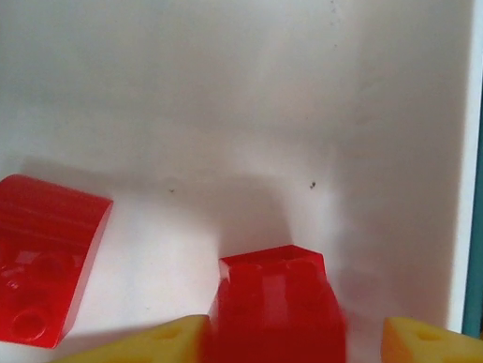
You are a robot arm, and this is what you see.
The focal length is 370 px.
Scanning this photo from bottom to top, which of the blurred red brick located at 278,319 or the red slope brick located at 45,254 do you reach last?
the red slope brick
Moving your eyes upward from the bottom of the picture, which do you hit first: the blurred red brick located at 278,319 or the red slope brick located at 45,254?
the blurred red brick
Which direction, right or left as seen by the camera, moves the red slope brick located at 45,254 horizontally farther from the blurred red brick located at 278,319?
left
Sliding the camera sideways to centre the red slope brick located at 45,254, which way should it move, right or left?
left
